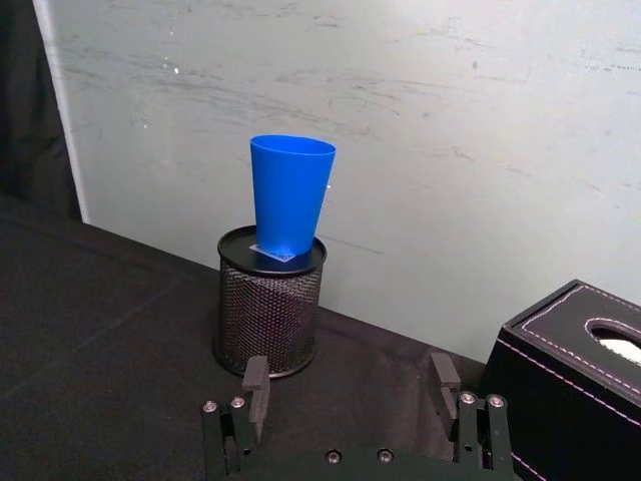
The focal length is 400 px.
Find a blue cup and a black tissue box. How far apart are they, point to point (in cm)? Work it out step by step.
Blue cup: at (289, 195), depth ~ 27.5 cm
Black tissue box: at (571, 371), depth ~ 21.9 cm
Gap across the image ~ 19.2 cm
Depth gap = 27.5 - 21.9 = 5.6 cm
Total distance = sqrt(gap across the image**2 + depth gap**2) = sqrt(19.2**2 + 5.6**2) = 20.0 cm
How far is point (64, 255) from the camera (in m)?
0.440
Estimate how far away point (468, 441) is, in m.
0.124
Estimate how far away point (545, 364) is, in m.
0.229
